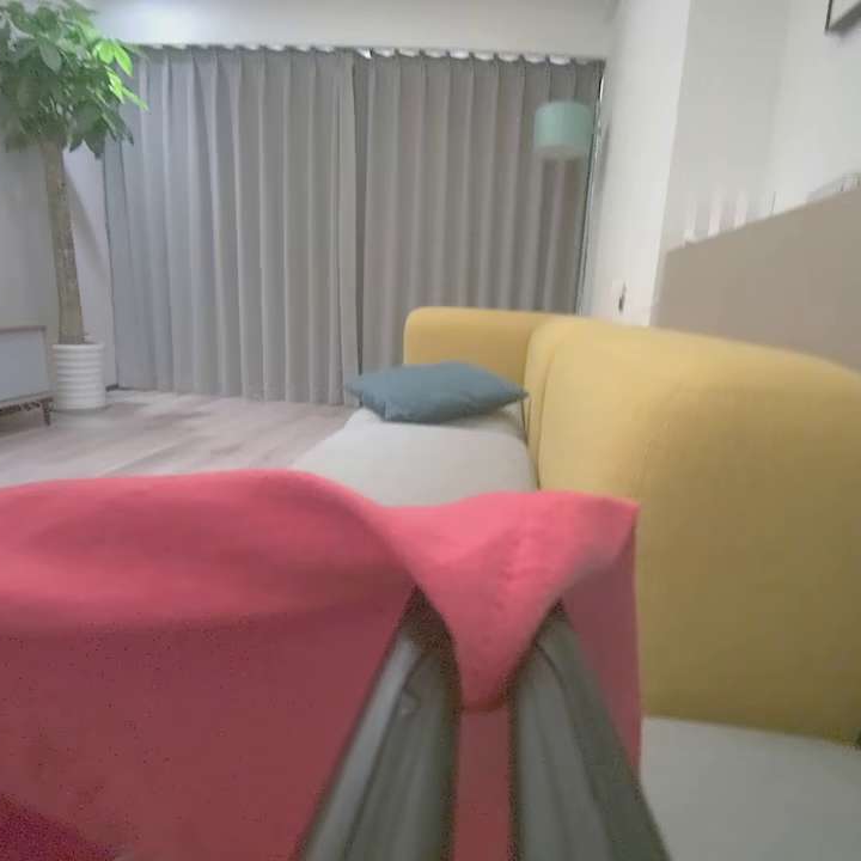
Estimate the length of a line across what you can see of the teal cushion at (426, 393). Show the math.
Actual size ≈ 51.1 cm
Edges: (358, 399), (519, 387)
Size in pixels = sqrt((519 - 358)^2 + (399 - 387)^2) = 161 px
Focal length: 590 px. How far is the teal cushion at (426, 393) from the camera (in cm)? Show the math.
Depth = focal length * actual size / size in pixels = 590 * 51.1 / 161 = 187.3 cm
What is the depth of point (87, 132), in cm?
279.4
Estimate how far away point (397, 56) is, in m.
3.38
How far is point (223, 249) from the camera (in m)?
3.70
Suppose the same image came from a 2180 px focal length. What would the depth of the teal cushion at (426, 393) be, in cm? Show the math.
Depth = focal length * actual size / size in pixels = 2180 * 51.1 / 161 = 691.9 cm
